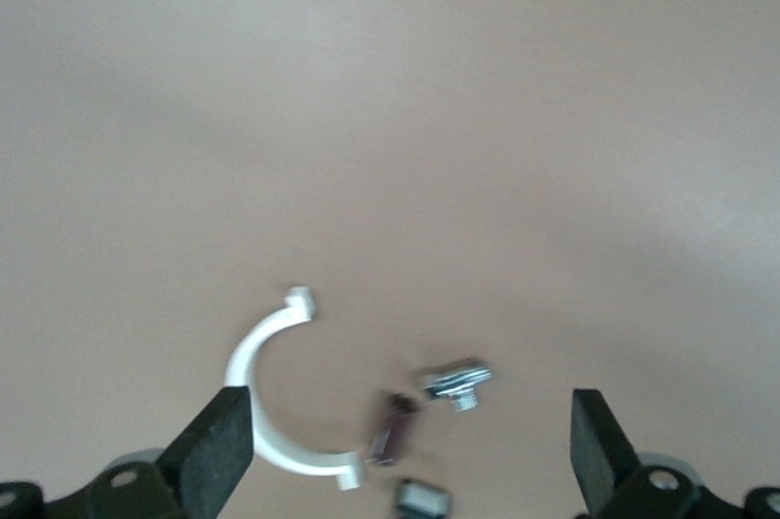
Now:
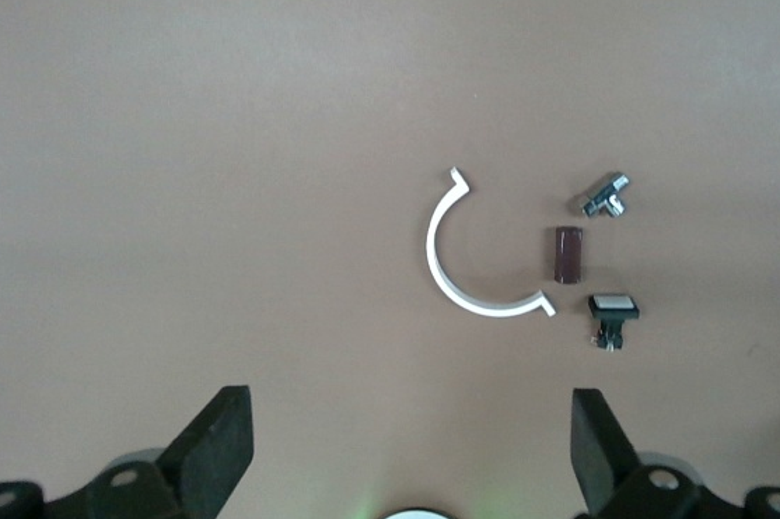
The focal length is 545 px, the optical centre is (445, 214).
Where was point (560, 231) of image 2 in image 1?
[396, 399]
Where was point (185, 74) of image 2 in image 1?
[24, 55]
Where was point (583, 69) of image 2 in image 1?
[486, 237]
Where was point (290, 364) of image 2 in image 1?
[35, 427]
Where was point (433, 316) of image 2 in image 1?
hidden
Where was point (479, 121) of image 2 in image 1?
[350, 246]
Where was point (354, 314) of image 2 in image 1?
[132, 399]
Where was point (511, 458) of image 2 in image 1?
out of view
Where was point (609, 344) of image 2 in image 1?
out of view
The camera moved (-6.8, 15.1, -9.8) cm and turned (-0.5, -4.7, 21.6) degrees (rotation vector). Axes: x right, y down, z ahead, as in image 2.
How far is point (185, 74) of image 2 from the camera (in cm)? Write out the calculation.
In image 1: (24, 55)
Lens distortion: small
With the camera's turn undone = (24, 55) rotated by (0.5, 4.7, -21.6) degrees = (63, 208)
Disparity in y = 208 - 74 = 134 px
Pixels from centre = 208 - 214 = -6 px
Depth = (focal length * move down - pixels from centre * move ahead) / disparity = (545 * 15.1 - (-6) * (-9.8)) / 134 = (8229.5 - 58.8) / 134 = 8170.7 / 134 = 61.0 cm
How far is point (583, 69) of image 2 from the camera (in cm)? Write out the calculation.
In image 1: (486, 237)
Lens distortion: small
With the camera's turn undone = (486, 237) rotated by (0.5, 4.7, -21.6) degrees = (535, 207)
Disparity in y = 207 - 69 = 138 px
Pixels from centre = 207 - 214 = -7 px
Depth = (focal length * move down - pixels from centre * move ahead) / disparity = (545 * 15.1 - (-7) * (-9.8)) / 138 = (8229.5 - 68.6) / 138 = 8160.9 / 138 = 59.1 cm
